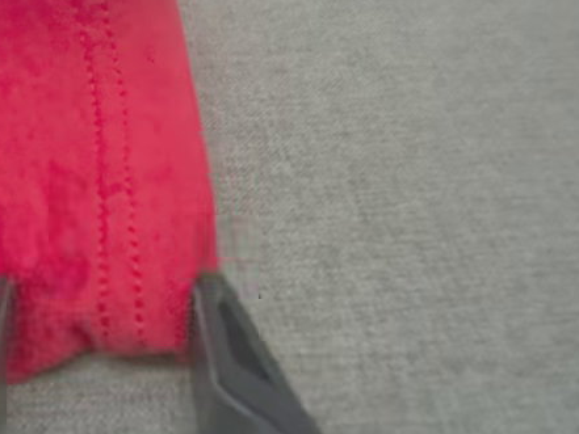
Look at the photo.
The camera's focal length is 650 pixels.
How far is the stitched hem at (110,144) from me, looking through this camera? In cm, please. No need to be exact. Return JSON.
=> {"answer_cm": 11}
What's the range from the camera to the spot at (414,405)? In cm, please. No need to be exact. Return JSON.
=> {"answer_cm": 10}
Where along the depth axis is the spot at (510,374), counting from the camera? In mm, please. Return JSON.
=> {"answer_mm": 108}
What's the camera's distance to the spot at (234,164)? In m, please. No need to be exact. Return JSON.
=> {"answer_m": 0.12}
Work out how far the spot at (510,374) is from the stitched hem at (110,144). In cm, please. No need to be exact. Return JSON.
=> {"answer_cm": 7}
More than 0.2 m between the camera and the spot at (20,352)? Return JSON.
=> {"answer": false}
